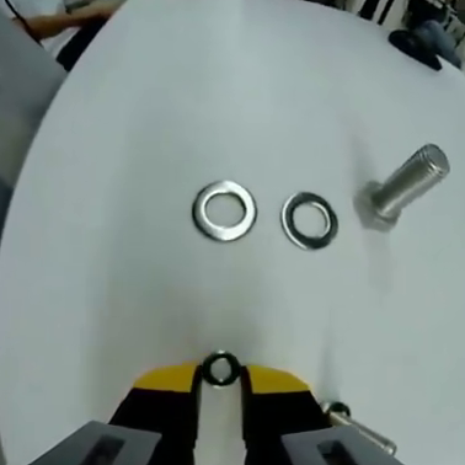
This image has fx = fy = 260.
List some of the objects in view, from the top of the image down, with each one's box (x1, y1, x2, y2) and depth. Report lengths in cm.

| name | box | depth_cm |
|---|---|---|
| large silver bolt | [356, 144, 450, 230] | 13.0 |
| metal washer | [192, 181, 257, 242] | 14.0 |
| metal washer | [280, 192, 338, 250] | 14.6 |

